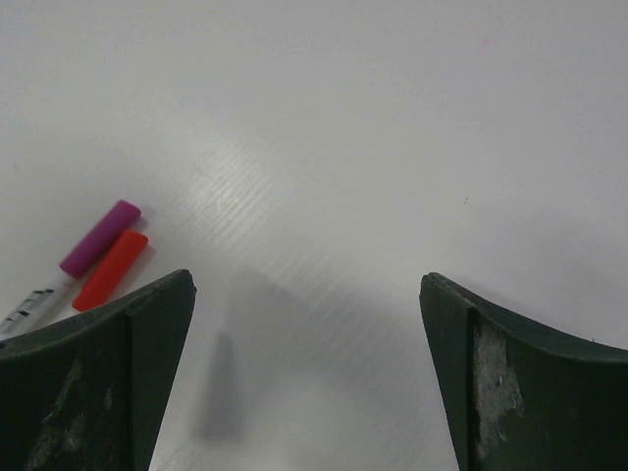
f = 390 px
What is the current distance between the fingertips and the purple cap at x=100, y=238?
0.104 m
